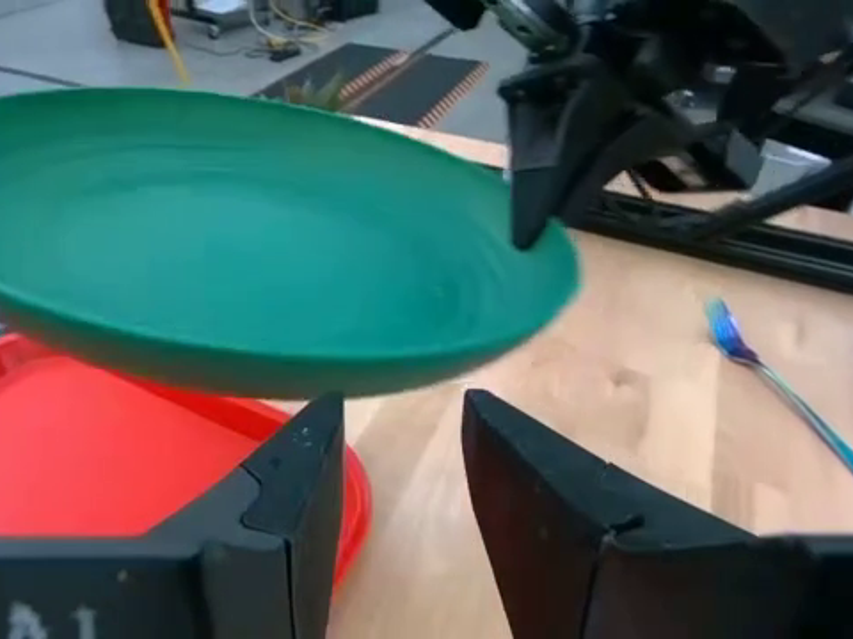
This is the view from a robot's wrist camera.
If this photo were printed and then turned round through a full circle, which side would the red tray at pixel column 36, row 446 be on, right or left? left
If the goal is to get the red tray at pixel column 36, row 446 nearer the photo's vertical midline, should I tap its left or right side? left
